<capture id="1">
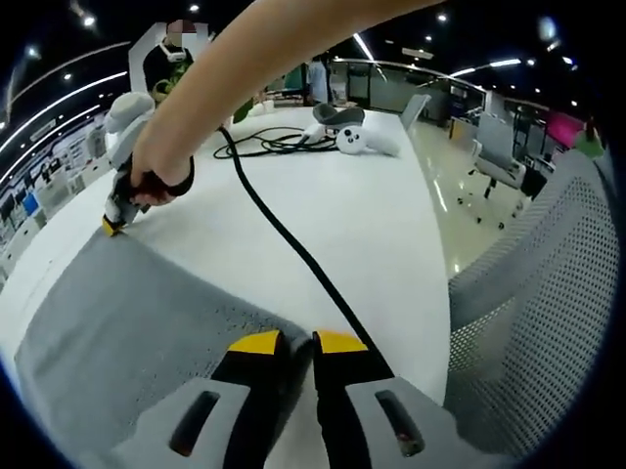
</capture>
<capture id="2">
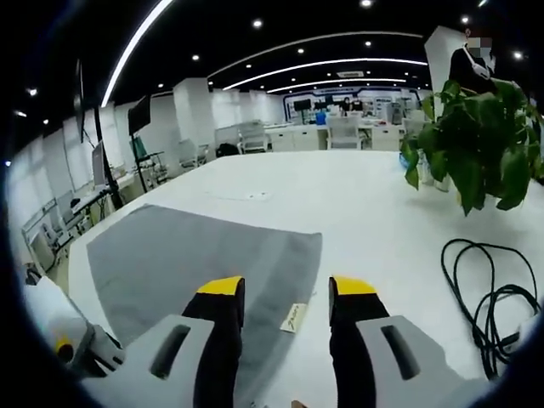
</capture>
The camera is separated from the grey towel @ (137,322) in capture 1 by 120 millimeters.
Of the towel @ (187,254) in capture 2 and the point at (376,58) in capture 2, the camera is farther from the point at (376,58) in capture 2.
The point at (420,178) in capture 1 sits 316 millimeters from the camera.
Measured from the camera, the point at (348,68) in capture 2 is 4531 millimeters away.
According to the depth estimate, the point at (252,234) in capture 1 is 207 millimeters from the camera.
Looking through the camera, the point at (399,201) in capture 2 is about 356 millimeters away.
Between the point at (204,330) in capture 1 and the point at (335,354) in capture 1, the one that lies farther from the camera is the point at (204,330) in capture 1.
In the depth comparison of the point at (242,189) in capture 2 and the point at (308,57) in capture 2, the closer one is the point at (242,189) in capture 2.
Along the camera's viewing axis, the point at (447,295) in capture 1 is 141 millimeters out.
